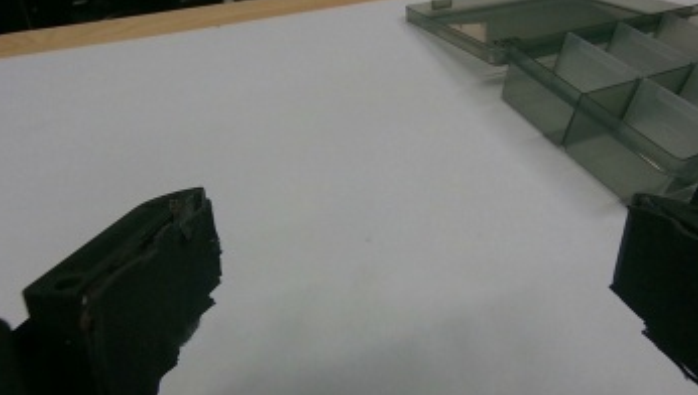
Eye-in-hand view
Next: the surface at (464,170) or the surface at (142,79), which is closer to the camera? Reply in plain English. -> When the surface at (464,170) and the surface at (142,79) are compared by distance to the camera, the closer is the surface at (464,170).
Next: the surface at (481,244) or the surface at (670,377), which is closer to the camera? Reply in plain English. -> When the surface at (481,244) and the surface at (670,377) are compared by distance to the camera, the closer is the surface at (670,377).
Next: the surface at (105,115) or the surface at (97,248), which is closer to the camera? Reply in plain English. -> When the surface at (105,115) and the surface at (97,248) are compared by distance to the camera, the closer is the surface at (97,248).
